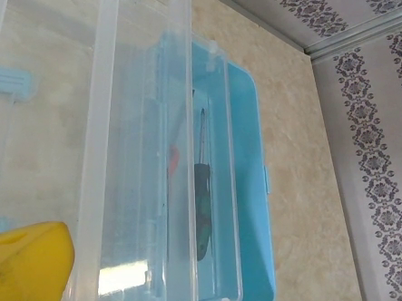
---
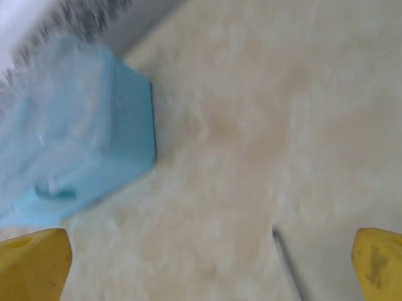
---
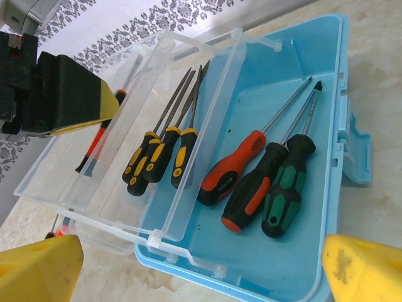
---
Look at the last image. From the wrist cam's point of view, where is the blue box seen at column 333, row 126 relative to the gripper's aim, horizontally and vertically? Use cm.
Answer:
Right: 9.3 centimetres, up: 1.4 centimetres
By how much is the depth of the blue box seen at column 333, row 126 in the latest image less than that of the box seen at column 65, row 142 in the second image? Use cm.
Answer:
11.0 centimetres
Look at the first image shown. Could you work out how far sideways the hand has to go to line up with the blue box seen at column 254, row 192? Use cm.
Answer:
Right: 0.5 centimetres
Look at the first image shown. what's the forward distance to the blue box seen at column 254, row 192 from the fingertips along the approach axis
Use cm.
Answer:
25.6 centimetres
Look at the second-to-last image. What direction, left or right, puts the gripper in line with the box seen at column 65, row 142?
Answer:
Left
